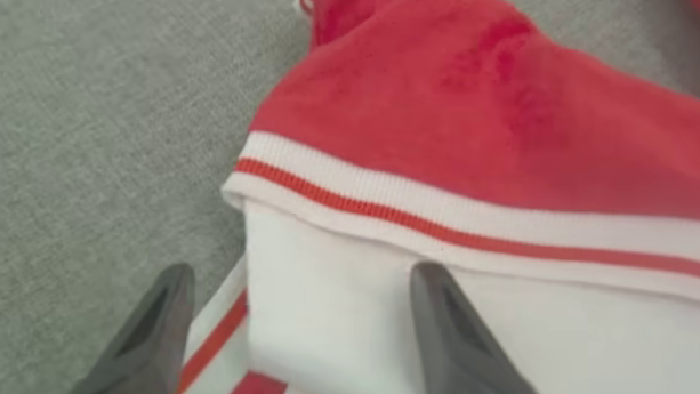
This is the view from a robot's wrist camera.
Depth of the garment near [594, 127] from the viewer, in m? 0.123 meters
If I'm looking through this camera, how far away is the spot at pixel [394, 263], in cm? 11.6 centimeters
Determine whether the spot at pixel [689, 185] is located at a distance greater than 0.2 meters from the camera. no
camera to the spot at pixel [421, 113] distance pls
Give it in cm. 12.8 centimeters
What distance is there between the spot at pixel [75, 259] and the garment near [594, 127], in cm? 11.6 centimeters
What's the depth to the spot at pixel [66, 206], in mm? 127 millimeters
